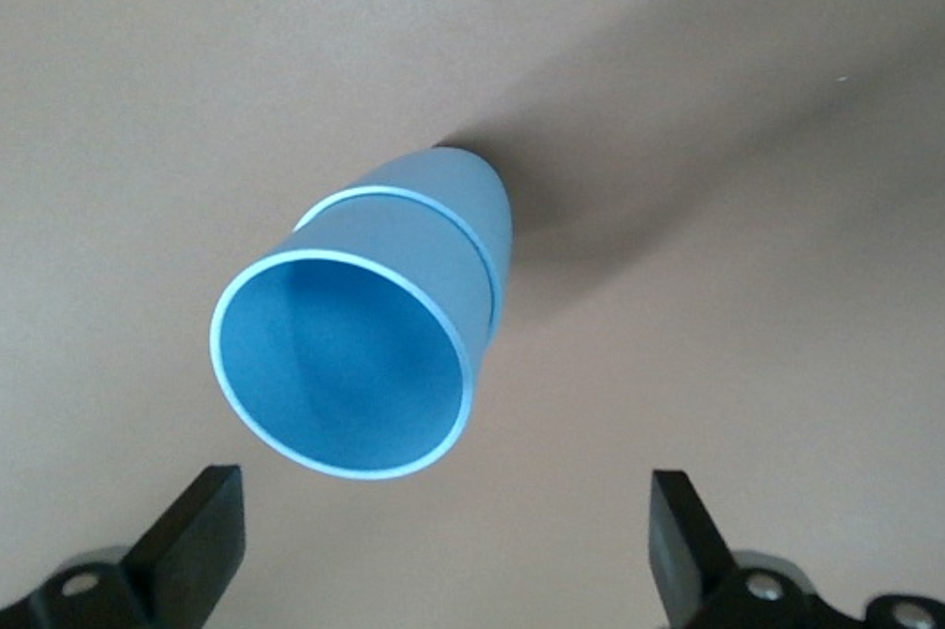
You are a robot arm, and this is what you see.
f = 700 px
> Is the blue cup at (354,332) rightward of where the gripper currently is? True or false?
false
> How deep is the blue cup at (354,332) relative to the fingertips, in the gripper's pointing direction? Tell me briefly.
I'd say 9.5 cm.
> To aim straight at the blue cup at (354,332), how far up or down in the tool frame should the gripper travel? Tell me briefly.
Estimate: 1.3 cm up.
